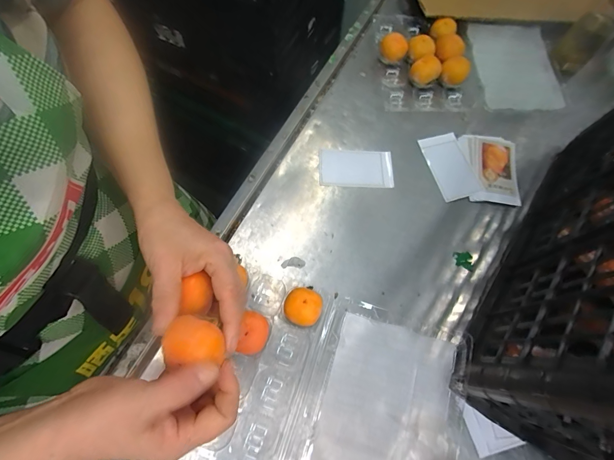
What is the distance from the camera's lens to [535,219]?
19.96 inches

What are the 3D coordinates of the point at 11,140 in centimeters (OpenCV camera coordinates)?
(-17.0, -5.1, 18.5)

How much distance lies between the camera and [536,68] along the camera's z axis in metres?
0.640

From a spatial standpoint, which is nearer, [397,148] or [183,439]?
[183,439]

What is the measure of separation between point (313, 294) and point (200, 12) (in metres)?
0.556

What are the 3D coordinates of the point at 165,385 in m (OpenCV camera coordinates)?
(-0.095, 0.105, 0.216)

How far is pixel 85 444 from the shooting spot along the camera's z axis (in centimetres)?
20.0

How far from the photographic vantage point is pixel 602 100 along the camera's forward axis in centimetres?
61.3

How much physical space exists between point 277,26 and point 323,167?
0.899ft

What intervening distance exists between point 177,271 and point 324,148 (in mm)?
362

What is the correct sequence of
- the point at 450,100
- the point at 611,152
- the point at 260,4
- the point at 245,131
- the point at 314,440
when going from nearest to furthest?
the point at 314,440 < the point at 611,152 < the point at 260,4 < the point at 450,100 < the point at 245,131

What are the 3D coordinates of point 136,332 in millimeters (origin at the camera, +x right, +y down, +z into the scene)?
(-228, 137, 428)

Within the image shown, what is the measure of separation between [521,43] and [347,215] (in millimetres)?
562

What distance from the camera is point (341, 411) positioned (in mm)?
398

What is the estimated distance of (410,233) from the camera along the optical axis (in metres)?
0.506

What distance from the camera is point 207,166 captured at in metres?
1.054

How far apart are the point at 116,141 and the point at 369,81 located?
48.6cm

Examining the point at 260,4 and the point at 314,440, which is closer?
the point at 314,440

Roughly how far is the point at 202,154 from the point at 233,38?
0.469 meters

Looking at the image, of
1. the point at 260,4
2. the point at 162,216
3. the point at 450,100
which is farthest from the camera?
the point at 450,100

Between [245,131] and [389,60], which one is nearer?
[389,60]

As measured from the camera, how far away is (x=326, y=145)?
0.552 m

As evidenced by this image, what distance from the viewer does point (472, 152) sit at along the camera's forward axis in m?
0.572
